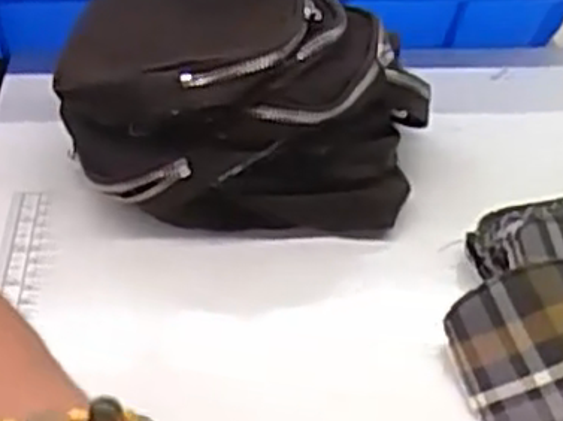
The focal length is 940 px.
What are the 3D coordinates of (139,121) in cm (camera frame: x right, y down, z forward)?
(-7.4, -4.6, 48.2)

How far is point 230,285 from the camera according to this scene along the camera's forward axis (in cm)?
47.0

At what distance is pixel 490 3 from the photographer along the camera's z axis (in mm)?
665

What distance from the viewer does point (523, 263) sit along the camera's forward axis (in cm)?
44.8

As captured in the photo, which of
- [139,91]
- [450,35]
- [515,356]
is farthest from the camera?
[450,35]

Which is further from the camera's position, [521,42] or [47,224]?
[521,42]

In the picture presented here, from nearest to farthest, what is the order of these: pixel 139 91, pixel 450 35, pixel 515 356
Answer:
1. pixel 515 356
2. pixel 139 91
3. pixel 450 35

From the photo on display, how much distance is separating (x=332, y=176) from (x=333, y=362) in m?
0.100

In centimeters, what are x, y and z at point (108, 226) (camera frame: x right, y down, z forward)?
(-9.3, 0.8, 50.6)

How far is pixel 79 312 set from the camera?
0.468 m

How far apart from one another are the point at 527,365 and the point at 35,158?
305 millimetres

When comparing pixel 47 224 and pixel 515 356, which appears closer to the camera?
pixel 515 356

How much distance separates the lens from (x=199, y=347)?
461mm

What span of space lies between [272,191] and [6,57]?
0.270 metres

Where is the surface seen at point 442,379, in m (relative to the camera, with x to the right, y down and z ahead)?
(0.072, 0.075, 0.435)

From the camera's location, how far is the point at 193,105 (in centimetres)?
47.2

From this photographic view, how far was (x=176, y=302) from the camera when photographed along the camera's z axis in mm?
464

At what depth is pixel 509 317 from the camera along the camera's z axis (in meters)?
0.434

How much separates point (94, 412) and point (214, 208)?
22.2cm

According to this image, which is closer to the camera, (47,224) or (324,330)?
(324,330)

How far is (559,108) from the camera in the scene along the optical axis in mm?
625

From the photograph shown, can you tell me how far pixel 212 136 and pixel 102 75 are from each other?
70 millimetres

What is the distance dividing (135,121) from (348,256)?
0.431 feet
